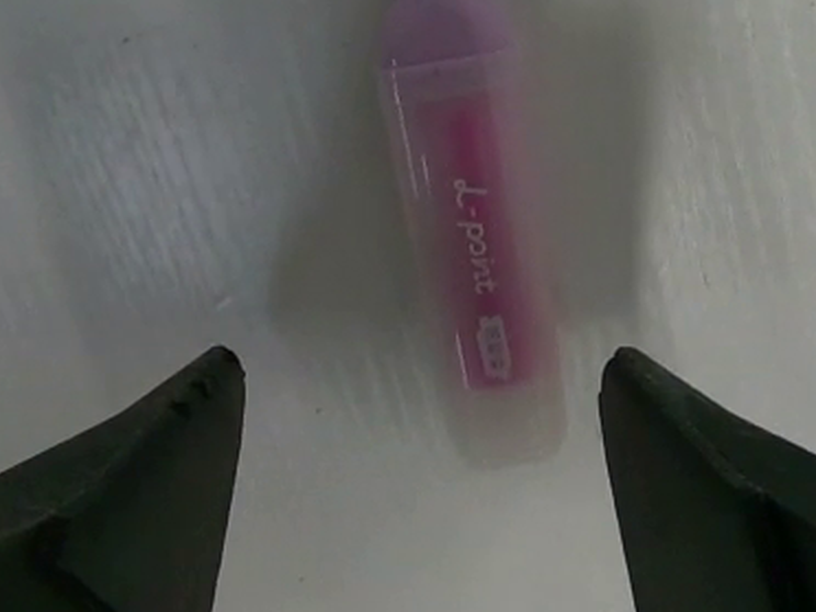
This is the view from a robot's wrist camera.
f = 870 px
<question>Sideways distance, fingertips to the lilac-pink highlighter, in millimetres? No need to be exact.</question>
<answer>right by 5</answer>
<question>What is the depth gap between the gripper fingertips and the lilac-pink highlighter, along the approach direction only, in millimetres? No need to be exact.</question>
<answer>25</answer>
